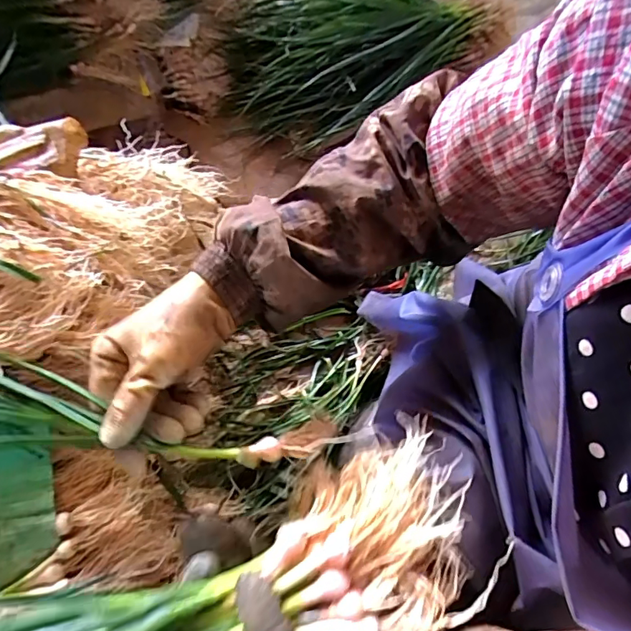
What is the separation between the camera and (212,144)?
869 millimetres

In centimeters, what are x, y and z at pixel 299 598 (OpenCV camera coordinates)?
(-1.0, 17.1, 29.6)

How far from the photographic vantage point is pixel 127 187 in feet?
1.741

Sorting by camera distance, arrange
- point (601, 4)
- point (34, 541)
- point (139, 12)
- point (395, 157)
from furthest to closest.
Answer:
point (139, 12), point (34, 541), point (395, 157), point (601, 4)

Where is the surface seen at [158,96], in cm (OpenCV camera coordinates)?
(-26.9, -37.8, 83.8)

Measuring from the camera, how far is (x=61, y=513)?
41.9cm

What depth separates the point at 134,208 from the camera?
1.705ft

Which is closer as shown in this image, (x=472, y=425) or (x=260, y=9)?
(x=472, y=425)

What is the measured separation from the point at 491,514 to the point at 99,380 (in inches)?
11.90

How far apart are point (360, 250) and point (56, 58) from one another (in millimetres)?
679

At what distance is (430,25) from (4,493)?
2.887ft

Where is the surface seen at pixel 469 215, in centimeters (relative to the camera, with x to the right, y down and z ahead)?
(12.1, -7.8, 37.4)

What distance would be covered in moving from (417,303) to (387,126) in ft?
0.671

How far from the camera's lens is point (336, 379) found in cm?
76.2

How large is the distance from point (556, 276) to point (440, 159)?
13.9 cm

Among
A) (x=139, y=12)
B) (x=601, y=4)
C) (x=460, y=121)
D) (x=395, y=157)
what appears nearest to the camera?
(x=601, y=4)

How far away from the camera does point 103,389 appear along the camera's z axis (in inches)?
12.90

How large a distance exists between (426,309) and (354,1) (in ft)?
1.892

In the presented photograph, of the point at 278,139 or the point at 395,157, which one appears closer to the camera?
the point at 395,157

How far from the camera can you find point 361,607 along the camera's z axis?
288 millimetres

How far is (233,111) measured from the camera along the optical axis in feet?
2.800

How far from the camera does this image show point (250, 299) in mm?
360

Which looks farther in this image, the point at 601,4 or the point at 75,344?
the point at 75,344
